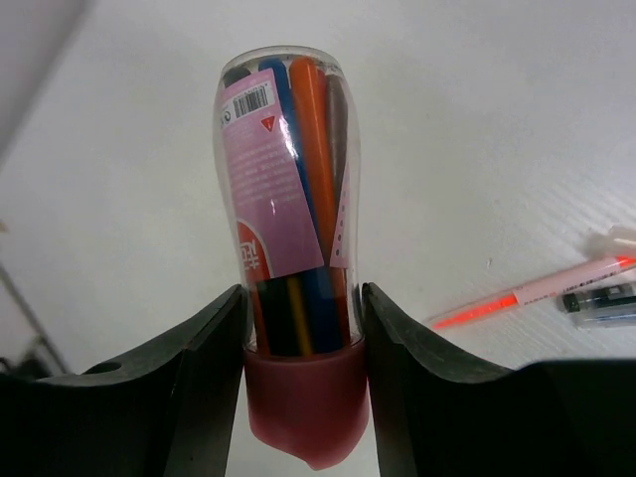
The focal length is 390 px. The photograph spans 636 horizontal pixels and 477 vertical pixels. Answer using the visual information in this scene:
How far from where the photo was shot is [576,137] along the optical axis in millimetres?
198

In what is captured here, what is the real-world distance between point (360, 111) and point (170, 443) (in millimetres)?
217

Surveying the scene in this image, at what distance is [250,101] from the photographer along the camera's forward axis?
0.115 metres

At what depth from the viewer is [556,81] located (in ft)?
0.670

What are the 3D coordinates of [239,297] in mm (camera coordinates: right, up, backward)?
(-26, -18, -128)

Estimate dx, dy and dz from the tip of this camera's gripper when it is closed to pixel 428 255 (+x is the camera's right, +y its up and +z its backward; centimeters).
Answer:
(6.6, 1.1, -7.1)

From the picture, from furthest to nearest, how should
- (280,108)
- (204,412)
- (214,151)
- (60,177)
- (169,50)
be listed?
(60,177) → (169,50) → (214,151) → (280,108) → (204,412)

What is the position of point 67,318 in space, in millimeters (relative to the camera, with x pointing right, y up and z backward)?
(-213, -65, -327)

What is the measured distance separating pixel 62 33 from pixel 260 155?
380mm

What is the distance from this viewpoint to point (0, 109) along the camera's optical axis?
0.378m

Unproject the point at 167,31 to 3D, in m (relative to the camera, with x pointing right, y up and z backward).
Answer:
(-0.123, 0.170, -0.314)

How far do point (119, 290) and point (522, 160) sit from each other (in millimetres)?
295

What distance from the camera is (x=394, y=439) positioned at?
85 millimetres

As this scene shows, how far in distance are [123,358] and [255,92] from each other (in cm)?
7.9

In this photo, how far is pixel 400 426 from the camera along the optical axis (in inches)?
3.03

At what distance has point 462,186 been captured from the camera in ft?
0.713

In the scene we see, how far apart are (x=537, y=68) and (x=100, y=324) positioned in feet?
1.142

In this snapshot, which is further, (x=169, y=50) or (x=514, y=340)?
(x=169, y=50)

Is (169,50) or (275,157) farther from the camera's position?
(169,50)

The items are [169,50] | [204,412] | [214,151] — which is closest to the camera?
[204,412]

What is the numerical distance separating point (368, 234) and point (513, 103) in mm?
106

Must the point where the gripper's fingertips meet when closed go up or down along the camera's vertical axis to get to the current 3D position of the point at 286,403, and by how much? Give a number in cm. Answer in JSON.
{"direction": "down", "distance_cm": 2.8}

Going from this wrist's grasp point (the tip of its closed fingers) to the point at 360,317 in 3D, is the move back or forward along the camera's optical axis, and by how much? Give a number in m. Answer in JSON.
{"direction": "back", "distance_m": 0.019}

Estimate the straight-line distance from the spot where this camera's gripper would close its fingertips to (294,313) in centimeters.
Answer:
3.5

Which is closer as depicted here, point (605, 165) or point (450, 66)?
point (605, 165)

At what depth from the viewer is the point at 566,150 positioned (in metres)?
0.199

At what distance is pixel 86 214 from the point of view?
1.083 ft
